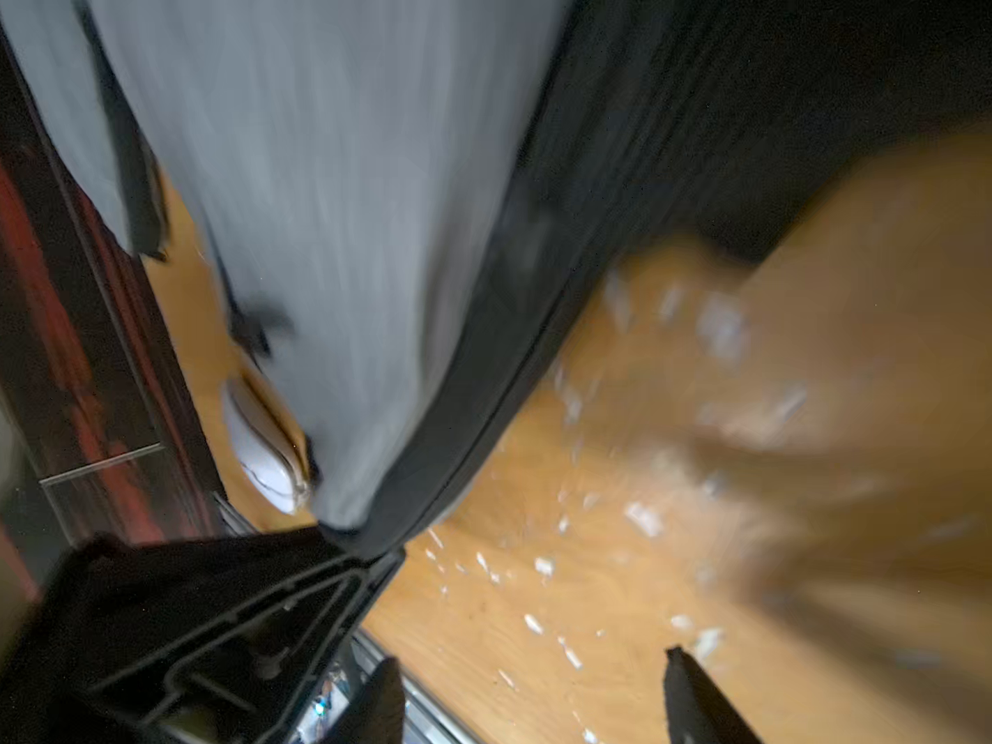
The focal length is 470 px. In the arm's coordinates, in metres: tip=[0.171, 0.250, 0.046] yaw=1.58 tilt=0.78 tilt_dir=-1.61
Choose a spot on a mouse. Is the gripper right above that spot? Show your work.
Mouse: pixel (268, 448)
Going straight down, the gripper lands at: (634, 572)
Gap right in the image: about -0.257 m
Gap up in the image: about -0.059 m (measured parallel to the ground, though from here the point appears above the landing spot)
Image right, in the arm's axes = (cos(yaw), sin(yaw)) = (cos(1.58), sin(1.58)) = (-0.009, 1.000)
Image up, in the arm's axes = (-sin(yaw), cos(yaw)) = (-1.000, -0.009)
Move = gap right * image right + gap up * image up = -0.257 * (-0.009, 1.000) + (-0.059) * (-1.000, -0.009) = (0.061, -0.256) m
Target = tip + move = (0.171, 0.250) + (0.061, -0.256) = (0.232, -0.006) m
Distance to move = sqrt(0.061^2 + (-0.256)^2) = 0.263 m
Lined up (within 0.02 m)? 0.263 >= 0.02, so no
